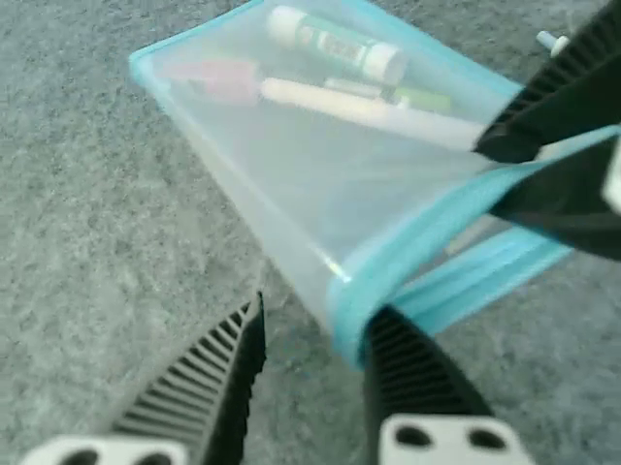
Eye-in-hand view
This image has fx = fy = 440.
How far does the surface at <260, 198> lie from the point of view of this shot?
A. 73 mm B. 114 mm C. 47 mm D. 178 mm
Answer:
D
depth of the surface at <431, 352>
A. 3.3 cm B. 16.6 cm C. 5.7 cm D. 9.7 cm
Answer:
D
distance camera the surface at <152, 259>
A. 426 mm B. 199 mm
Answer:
B
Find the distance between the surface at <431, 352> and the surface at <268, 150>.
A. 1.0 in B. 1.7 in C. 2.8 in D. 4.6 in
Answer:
D
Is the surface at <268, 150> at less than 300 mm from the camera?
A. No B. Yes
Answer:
B
